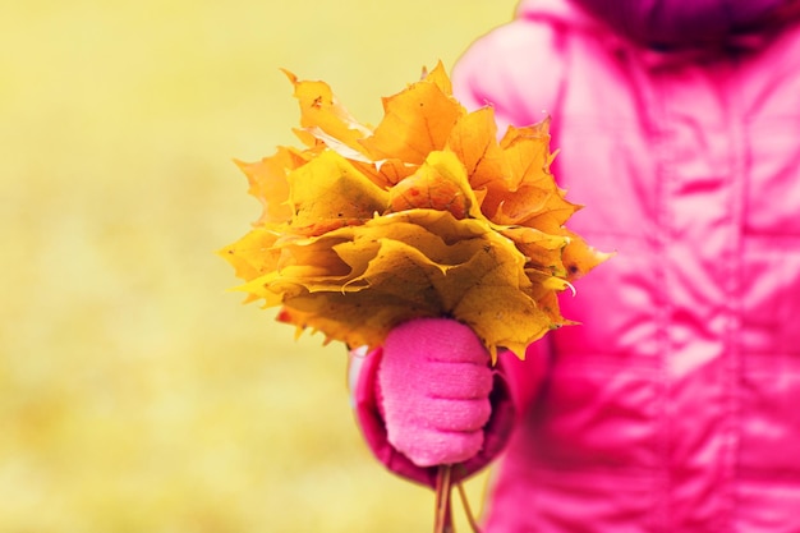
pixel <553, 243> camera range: 1004 mm
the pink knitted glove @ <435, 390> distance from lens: 1083 mm
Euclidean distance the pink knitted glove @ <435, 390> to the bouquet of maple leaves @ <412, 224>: 121 mm
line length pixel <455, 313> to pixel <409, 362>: 40 mm
